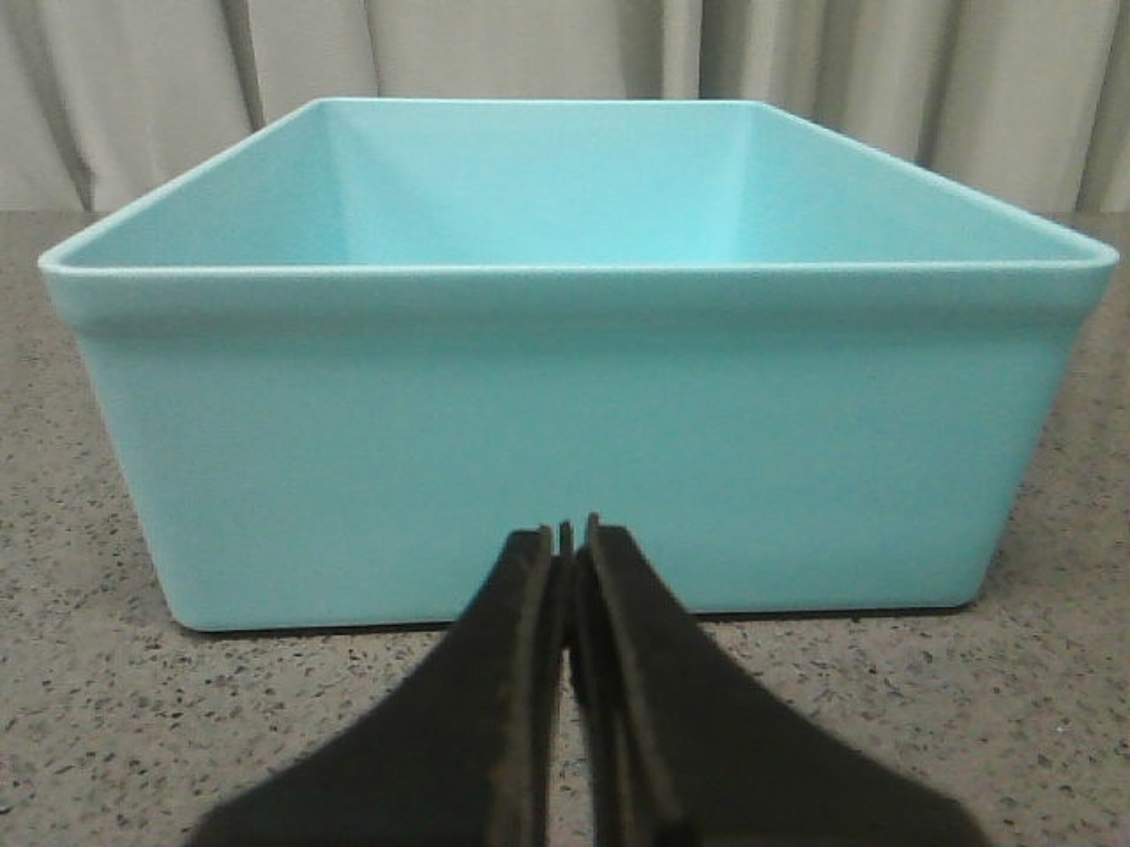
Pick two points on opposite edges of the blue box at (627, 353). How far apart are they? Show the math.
True size ~ 22.1 cm
Endpoints: (89, 371), (1075, 339)
Size in pixels = sqrt((1075 - 89)**2 + (371 - 339)**2) = 987 px
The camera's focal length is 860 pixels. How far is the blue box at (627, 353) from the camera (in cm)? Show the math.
Distance from the camera = focal length * true size / size in pixels = 860 * 22.1 / 987 = 19.3 cm
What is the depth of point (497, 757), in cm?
6.5
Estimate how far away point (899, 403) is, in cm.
20.4
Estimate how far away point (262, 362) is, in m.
0.19
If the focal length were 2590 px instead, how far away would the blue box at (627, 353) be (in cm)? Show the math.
Distance from the camera = focal length * true size / size in pixels = 2590 * 22.1 / 987 = 58.0 cm
